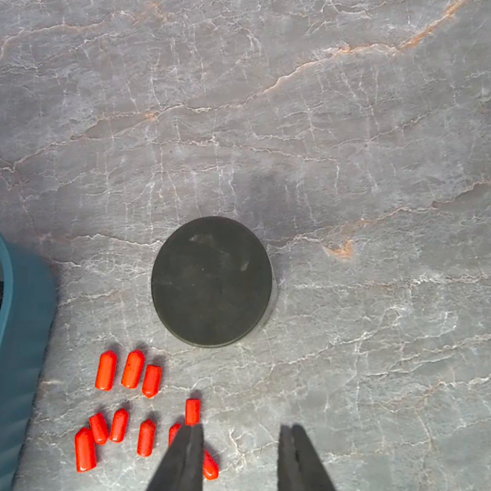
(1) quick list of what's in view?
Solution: A dark round object, a group of small red caps, part of a blue container and the dark gripper tips, all over a grey marble-look surface.
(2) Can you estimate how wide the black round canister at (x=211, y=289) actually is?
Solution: 2.7in.
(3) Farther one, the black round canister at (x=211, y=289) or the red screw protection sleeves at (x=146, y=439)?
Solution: The red screw protection sleeves.
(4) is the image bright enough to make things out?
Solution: yes, well lit
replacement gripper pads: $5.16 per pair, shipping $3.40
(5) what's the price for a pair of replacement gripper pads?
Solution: The pads cost $5.16 per pair.
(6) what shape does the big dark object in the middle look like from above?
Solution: It looks round, like a disc.
